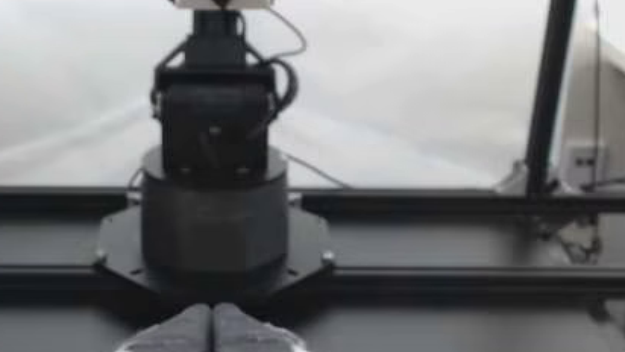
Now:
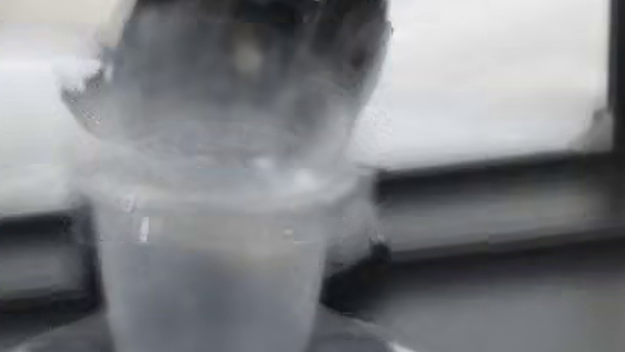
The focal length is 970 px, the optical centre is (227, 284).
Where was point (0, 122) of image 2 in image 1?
[18, 97]
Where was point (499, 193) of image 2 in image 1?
[429, 223]
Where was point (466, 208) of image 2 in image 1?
[401, 233]
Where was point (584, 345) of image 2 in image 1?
out of view
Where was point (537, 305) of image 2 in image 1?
[441, 326]
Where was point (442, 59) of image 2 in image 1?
[400, 94]
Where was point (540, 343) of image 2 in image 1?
out of view
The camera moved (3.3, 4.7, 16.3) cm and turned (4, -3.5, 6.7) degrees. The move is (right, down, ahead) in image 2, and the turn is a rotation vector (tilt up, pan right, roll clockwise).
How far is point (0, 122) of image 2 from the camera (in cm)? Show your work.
Match in image 1: (18, 97)
Lens distortion: small
With the camera's turn undone = (18, 97) rotated by (-4, 3.5, -6.7) degrees = (65, 190)
Parallax in y = 190 - 122 = 68 px
Pixels from centre = 190 - 284 = -94 px
Depth = (focal length * move down - pixels from centre * move ahead) / parallax = (970 * 4.7 - (-94) * 16.3) / 68 = (4559 - (-1532.2)) / 68 = 6091.2 / 68 = 89.6 cm
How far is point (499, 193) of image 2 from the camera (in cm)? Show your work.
Match in image 1: (429, 223)
Lens distortion: small
With the camera's turn undone = (429, 223) rotated by (-4, 3.5, -6.7) degrees = (486, 263)
Parallax in y = 263 - 193 = 70 px
Pixels from centre = 263 - 284 = -21 px
Depth = (focal length * move down - pixels from centre * move ahead) / parallax = (970 * 4.7 - (-21) * 16.3) / 70 = (4559 - (-342.3)) / 70 = 4901.3 / 70 = 70.0 cm
